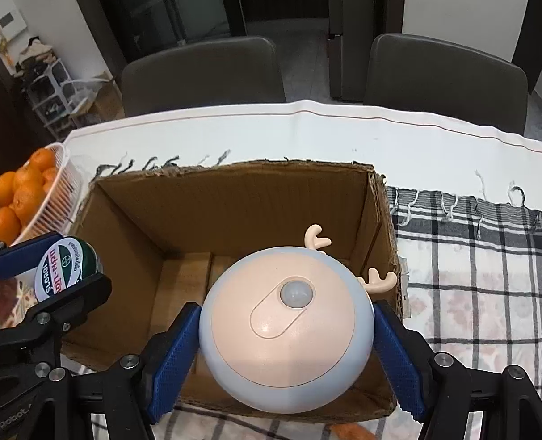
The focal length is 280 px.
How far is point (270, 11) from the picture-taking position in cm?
243.2

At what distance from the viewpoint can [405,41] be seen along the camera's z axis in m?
0.38

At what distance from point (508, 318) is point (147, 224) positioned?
0.42 m

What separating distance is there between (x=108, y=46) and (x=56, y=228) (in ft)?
4.60

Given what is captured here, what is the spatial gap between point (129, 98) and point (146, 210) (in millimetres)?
440

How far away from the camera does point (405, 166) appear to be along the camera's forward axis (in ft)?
1.15

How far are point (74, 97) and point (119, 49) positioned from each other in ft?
1.28

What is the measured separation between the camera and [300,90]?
1.70m

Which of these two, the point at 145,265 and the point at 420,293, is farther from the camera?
the point at 145,265

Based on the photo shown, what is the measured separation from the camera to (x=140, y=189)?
20.6 centimetres

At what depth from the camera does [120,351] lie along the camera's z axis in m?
0.22

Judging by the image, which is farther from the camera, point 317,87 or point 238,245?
point 317,87

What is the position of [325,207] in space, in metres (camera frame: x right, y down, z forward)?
(0.041, -0.009, 0.205)

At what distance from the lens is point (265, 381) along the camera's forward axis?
81 millimetres

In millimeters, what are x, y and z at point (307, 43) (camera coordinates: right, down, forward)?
(310, -1636, 2147)

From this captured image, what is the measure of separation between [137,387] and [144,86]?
1.962 ft

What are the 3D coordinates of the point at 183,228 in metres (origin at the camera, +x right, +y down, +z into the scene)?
(-0.085, 0.008, 0.260)

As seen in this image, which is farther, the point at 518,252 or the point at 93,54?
the point at 93,54

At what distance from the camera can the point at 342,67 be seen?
4.488ft

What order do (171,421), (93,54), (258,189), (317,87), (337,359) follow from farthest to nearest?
1. (317,87)
2. (93,54)
3. (171,421)
4. (258,189)
5. (337,359)

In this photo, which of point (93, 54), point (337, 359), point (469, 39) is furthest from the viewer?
point (93, 54)

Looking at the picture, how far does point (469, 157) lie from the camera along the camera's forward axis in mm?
345

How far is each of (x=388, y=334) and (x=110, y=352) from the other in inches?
9.52
